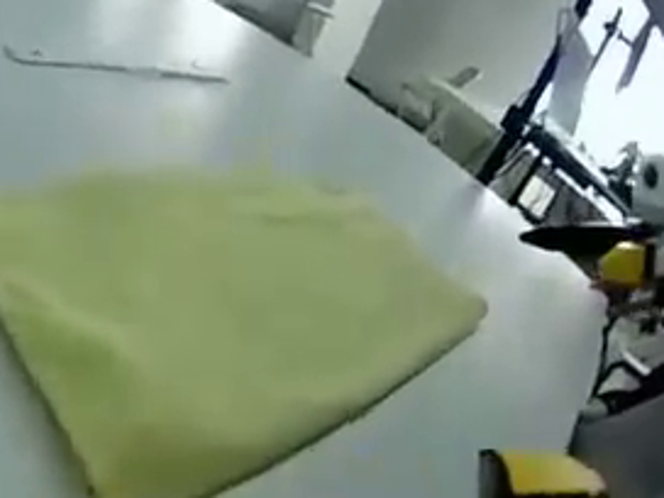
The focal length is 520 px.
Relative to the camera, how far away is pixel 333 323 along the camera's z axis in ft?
1.054

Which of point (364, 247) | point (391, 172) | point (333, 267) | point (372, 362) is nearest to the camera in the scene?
point (372, 362)

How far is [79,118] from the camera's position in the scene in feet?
1.219

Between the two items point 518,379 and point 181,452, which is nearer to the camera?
point 181,452

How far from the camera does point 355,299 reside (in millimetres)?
359

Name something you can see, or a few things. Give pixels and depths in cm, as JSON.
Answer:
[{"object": "thin line marking", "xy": [118, 64], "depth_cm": 51.6}, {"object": "folded yellow garment", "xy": [203, 316], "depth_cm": 26.3}]

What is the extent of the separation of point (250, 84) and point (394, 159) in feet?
0.745

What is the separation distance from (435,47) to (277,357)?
17.561 ft

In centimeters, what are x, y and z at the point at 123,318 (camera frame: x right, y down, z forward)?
(-9.8, 3.4, 22.9)

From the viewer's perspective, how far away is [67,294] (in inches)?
8.64

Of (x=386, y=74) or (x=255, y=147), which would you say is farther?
(x=386, y=74)

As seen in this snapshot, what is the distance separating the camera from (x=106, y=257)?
256 millimetres

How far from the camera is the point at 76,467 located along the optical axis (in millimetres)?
161

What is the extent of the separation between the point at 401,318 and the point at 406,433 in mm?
106

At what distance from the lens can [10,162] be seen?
0.280 metres

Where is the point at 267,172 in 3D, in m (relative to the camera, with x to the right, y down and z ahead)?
(-0.057, -0.069, 0.457)

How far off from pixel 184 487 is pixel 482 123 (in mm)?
2361

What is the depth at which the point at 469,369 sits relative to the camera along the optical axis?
0.373 meters
